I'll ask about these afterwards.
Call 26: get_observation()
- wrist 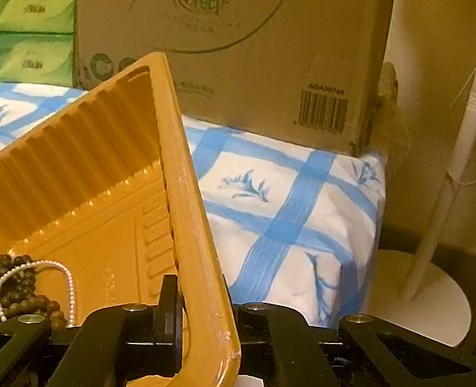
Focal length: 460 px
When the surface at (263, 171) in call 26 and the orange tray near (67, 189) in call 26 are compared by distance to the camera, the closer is the orange tray near (67, 189) in call 26.
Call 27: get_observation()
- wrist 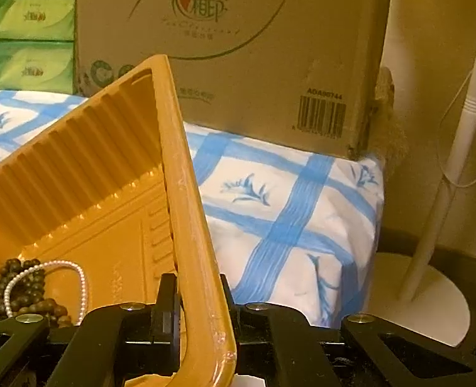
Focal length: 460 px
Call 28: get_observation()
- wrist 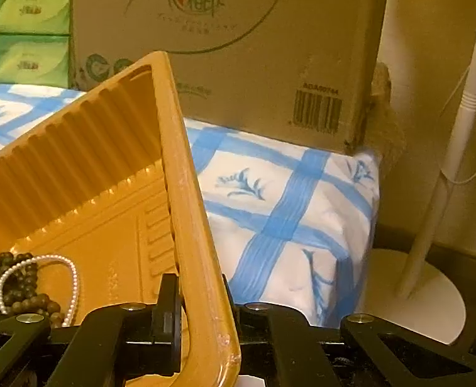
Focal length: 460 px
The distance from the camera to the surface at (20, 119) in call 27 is 0.559 m.
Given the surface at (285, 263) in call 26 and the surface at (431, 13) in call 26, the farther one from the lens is the surface at (431, 13) in call 26.
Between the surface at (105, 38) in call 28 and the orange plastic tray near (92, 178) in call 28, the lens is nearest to the orange plastic tray near (92, 178) in call 28.
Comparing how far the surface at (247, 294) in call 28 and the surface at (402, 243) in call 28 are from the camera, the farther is the surface at (402, 243) in call 28.
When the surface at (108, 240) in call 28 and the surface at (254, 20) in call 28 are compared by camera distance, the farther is the surface at (254, 20) in call 28.
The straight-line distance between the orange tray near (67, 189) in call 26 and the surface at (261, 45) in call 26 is 0.286 m.
